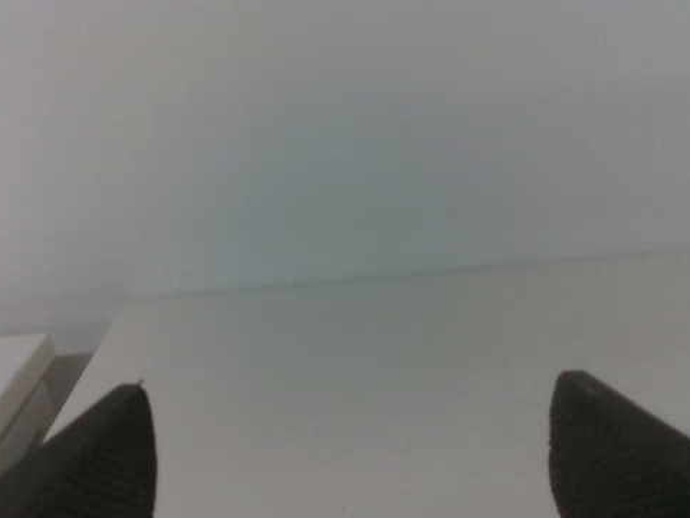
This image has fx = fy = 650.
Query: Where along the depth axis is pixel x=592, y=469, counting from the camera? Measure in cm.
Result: Roughly 10.2cm.
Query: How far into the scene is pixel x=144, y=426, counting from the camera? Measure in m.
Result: Roughly 0.113m.
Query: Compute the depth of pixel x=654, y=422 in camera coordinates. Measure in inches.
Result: Roughly 3.8in.
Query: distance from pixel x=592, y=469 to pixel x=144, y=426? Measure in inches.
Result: Roughly 2.9in.
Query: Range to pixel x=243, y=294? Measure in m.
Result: Roughly 0.659m.
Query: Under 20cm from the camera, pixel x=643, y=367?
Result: No.
